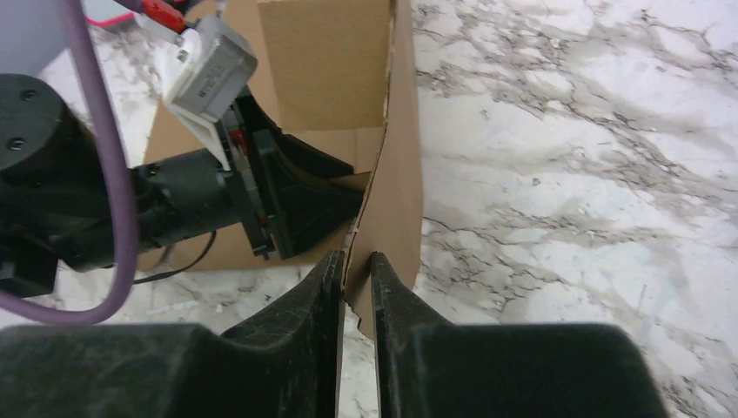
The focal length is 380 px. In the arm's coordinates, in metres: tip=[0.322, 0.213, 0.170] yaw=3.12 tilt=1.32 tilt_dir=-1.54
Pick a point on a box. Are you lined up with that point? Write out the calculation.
Box: pixel (332, 84)
Going straight down, the gripper lands at: (409, 323)
Error right in the picture ~ -0.007 m
Error up in the picture ~ 0.073 m
Picture right, in the arm's axes = (cos(yaw), sin(yaw)) = (cos(3.12), sin(3.12)) = (-1.000, 0.022)
Picture up, in the arm's axes = (-sin(yaw), cos(yaw)) = (-0.022, -1.000)
Move = error right * picture right + error up * picture up = -0.007 * (-1.000, 0.022) + 0.073 * (-0.022, -1.000) = (0.005, -0.073) m
New position = tip + move = (0.322, 0.213) + (0.005, -0.073) = (0.327, 0.140) m
Distance to move = sqrt(0.005**2 + (-0.073)**2) = 0.073 m
Lined up (within 0.02 m)? 0.073 >= 0.02, so no
